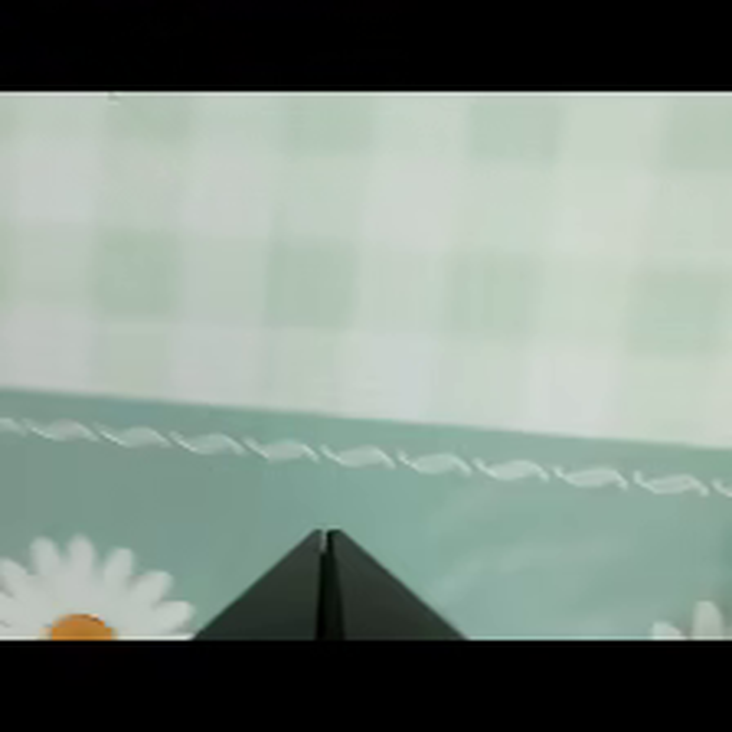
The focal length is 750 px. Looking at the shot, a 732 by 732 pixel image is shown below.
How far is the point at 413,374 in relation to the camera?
0.346 meters

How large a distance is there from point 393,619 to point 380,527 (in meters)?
0.223

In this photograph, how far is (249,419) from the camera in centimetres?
35.6

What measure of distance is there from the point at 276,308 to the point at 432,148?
0.324ft

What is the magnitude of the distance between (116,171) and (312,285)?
0.104 meters

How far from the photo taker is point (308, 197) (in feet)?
1.104

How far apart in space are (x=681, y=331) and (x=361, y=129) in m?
0.167

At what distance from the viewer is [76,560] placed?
0.377 m

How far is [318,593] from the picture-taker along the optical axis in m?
0.160

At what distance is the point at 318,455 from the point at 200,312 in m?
0.087

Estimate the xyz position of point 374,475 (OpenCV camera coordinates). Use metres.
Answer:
(0.027, 0.033, 0.356)

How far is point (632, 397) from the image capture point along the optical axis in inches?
13.32

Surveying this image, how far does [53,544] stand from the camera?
14.82 inches

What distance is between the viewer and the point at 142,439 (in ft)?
1.190

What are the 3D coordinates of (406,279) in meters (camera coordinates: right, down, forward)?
(0.040, -0.058, 0.339)

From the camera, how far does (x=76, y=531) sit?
14.73 inches

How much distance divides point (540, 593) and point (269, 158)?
23.9 centimetres

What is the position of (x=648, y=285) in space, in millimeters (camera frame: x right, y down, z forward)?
(145, -53, 329)
